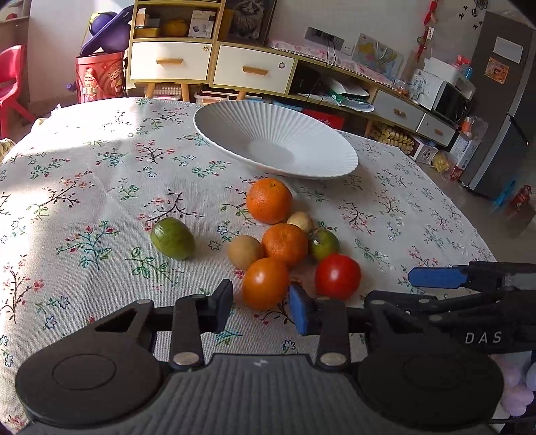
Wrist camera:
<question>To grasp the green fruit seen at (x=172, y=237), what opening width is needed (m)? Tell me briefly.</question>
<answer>Probably around 0.026 metres.</answer>
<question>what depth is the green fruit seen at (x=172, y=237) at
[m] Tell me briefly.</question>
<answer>The depth is 0.166 metres.</answer>
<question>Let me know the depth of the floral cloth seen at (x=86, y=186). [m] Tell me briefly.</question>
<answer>0.204 metres, roughly.</answer>
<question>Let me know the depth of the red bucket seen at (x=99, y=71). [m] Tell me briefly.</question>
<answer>The camera is 0.785 metres from the red bucket seen at (x=99, y=71).</answer>
